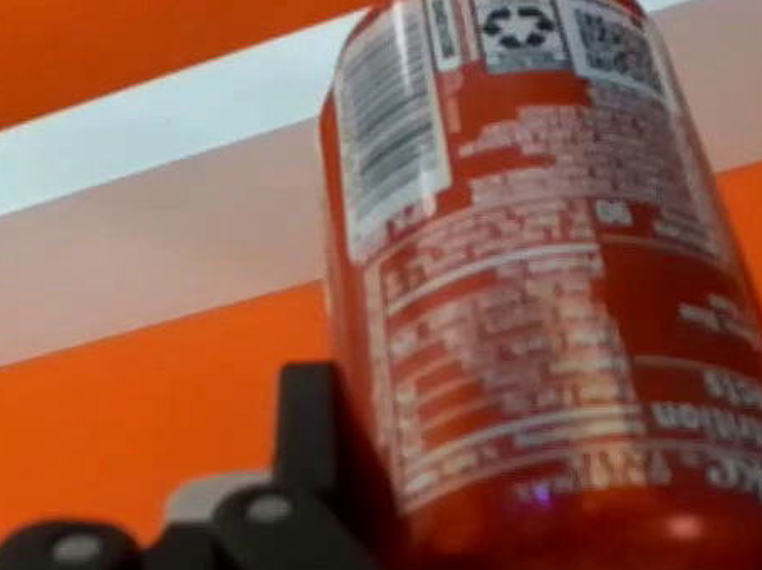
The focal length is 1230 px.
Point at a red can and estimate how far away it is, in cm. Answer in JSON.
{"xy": [601, 502], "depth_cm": 11.9}
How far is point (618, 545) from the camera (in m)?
0.118
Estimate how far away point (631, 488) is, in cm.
11.9
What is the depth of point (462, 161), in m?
0.156
